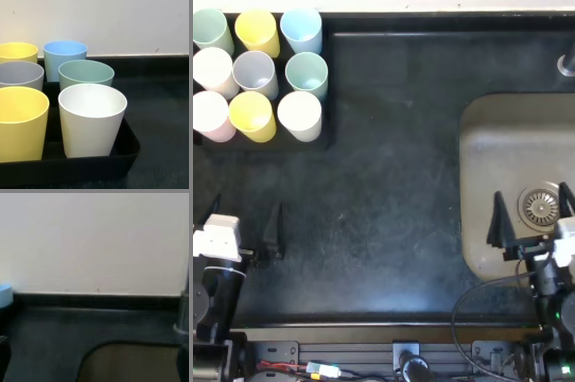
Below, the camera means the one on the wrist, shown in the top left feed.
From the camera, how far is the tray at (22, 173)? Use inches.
10.4
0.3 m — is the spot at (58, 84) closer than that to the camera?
no
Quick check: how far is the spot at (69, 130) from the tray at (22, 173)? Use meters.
0.070
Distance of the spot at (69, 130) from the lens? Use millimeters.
284
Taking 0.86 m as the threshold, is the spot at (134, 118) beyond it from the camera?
no
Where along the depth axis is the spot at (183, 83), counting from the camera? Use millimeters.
594
